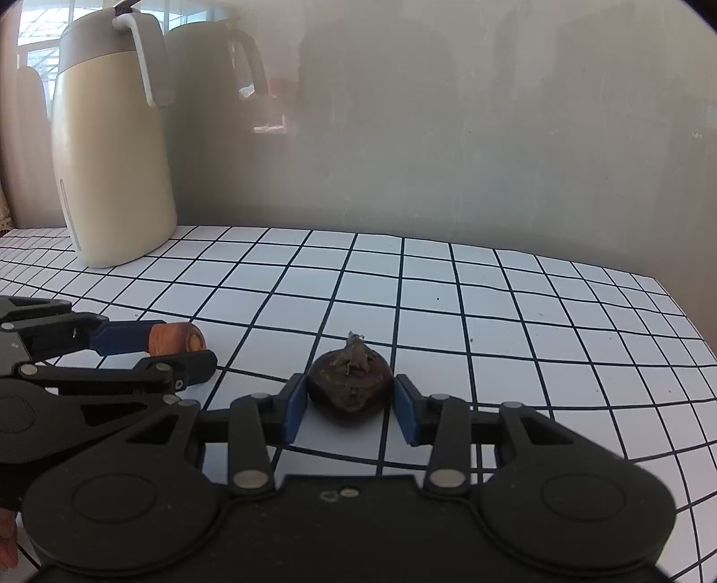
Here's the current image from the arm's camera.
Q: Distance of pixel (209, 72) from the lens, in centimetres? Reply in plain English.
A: In this image, the depth of pixel (209, 72) is roughly 28.0 centimetres.
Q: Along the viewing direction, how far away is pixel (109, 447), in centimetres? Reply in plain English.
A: Measured from the camera, pixel (109, 447) is 5.5 centimetres away.
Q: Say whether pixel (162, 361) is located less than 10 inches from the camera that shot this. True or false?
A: True
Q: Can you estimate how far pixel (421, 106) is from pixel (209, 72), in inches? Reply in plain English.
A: The segment joining pixel (209, 72) and pixel (421, 106) has a length of 9.2 inches.
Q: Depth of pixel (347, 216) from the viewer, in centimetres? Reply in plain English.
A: Pixel (347, 216) appears at a camera distance of 35.4 centimetres.
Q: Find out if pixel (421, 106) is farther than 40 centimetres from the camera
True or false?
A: False
